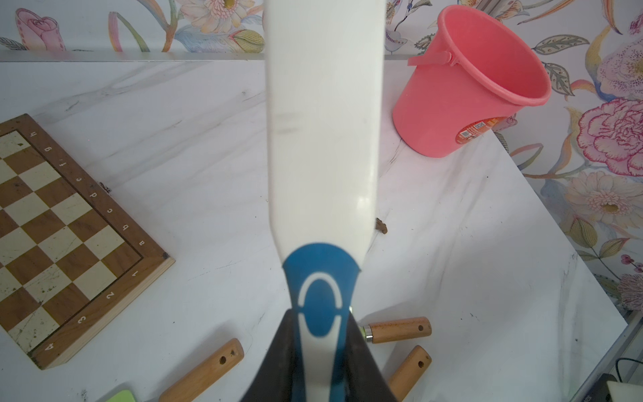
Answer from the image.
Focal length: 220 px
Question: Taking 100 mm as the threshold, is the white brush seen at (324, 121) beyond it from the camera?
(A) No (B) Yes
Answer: (A)

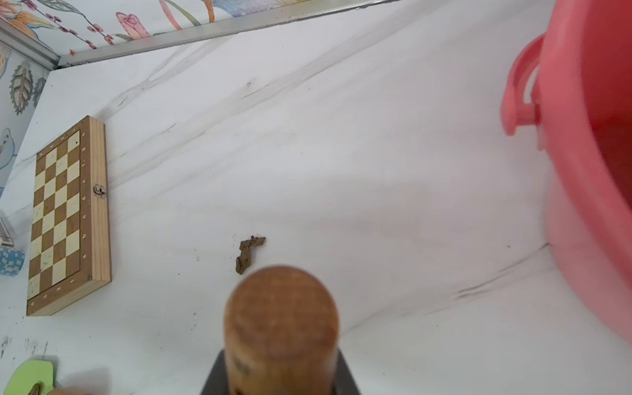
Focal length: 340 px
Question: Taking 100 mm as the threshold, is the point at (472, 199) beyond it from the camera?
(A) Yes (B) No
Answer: (A)

